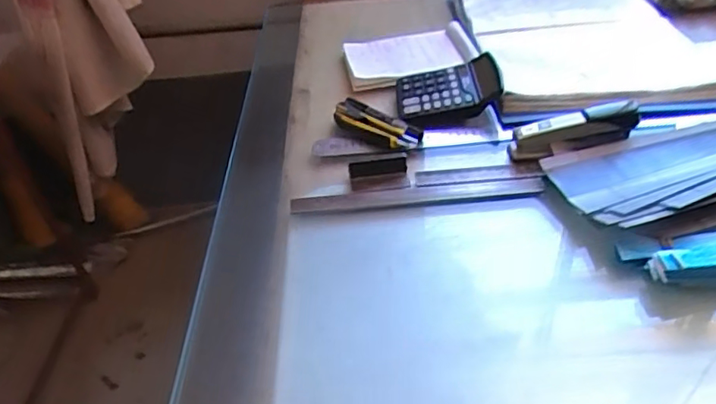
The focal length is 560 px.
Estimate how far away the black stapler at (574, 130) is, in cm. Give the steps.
Edges: (508, 146), (639, 115)
Physical size across the view ≈ 16.8 cm
Size in the image = √((639 - 508)² + (146 - 115)²) = 135 px
Distance from the camera = focal length · physical size / size in the image = 560 · 16.8 / 135 = 69.7 cm
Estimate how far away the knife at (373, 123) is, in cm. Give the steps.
Edges: (335, 106), (418, 145)
Physical size across the view ≈ 12.5 cm
Size in the image = √((418 - 335)² + (145 - 106)²) = 92 px
Distance from the camera = focal length · physical size / size in the image = 560 · 12.5 / 92 = 76.1 cm
